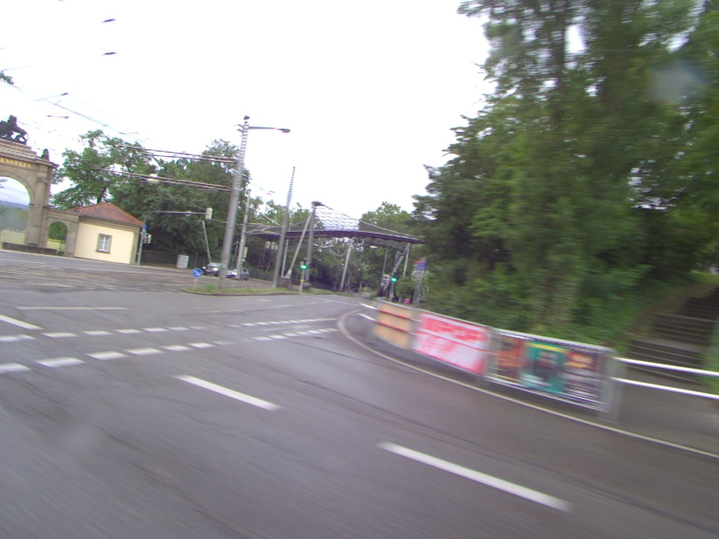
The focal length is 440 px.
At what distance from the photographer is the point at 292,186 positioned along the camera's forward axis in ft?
108

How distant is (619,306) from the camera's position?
16.9 meters

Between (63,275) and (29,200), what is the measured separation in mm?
25199

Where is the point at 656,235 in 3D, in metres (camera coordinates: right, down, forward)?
(12.37, -1.36, 19.27)

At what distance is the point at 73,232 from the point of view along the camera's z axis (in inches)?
1567

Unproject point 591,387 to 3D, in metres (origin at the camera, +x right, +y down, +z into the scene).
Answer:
(3.64, 1.79, 7.15)

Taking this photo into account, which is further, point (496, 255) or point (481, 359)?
point (496, 255)

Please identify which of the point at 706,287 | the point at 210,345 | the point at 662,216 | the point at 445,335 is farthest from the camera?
the point at 706,287

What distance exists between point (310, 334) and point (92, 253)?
39281 millimetres

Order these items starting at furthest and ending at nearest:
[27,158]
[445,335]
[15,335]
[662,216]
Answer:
[27,158], [662,216], [445,335], [15,335]

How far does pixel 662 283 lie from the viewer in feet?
67.3

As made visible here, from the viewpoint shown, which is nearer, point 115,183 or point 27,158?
point 27,158

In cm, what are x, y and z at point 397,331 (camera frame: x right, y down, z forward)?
(91, 147, 1090)

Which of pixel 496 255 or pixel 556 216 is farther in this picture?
pixel 496 255

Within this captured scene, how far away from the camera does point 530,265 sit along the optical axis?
586 inches

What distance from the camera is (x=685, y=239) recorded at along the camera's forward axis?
738 inches

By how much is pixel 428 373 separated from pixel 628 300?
11.9 m

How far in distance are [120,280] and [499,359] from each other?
19.5 m

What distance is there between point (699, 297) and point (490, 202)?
367 inches

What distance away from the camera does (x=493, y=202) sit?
20497 mm

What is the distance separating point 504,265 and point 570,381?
11.2m

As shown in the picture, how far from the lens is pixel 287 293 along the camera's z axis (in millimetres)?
32736

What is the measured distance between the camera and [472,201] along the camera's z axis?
2022 cm
